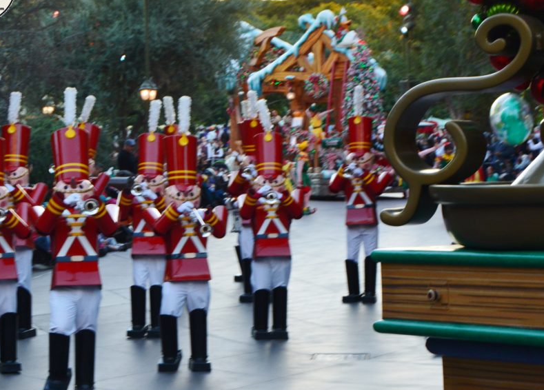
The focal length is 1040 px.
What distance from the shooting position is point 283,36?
71754 mm

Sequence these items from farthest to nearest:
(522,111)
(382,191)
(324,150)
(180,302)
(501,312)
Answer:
(324,150) > (382,191) > (180,302) > (522,111) > (501,312)

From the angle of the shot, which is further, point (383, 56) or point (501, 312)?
point (383, 56)

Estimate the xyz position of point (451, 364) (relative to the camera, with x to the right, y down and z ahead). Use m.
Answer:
(0.44, 0.41, 2.54)

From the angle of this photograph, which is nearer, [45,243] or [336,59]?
[45,243]

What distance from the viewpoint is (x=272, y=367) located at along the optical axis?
9.21 metres

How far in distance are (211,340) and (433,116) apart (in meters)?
38.0

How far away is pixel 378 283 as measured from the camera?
48.2 feet

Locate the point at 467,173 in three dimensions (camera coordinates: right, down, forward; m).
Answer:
(0.47, -0.05, 2.49)

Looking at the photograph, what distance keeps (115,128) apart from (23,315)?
21.3 meters

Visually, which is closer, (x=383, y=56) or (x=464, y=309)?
(x=464, y=309)

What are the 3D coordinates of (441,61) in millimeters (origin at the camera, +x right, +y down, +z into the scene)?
(5656, -4451, 34756)

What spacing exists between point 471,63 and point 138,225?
24.3m

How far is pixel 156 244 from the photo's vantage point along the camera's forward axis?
439 inches

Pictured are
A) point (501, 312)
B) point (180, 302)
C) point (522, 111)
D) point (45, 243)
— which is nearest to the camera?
point (501, 312)

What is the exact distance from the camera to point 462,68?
33.8 m

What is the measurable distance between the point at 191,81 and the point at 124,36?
8.70ft

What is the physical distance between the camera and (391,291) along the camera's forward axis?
2490mm

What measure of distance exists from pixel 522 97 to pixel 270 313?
995 centimetres

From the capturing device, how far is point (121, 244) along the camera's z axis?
19294 millimetres

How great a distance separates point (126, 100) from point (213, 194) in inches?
435

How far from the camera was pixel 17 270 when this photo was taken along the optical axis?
10848 millimetres

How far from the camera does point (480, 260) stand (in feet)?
7.63
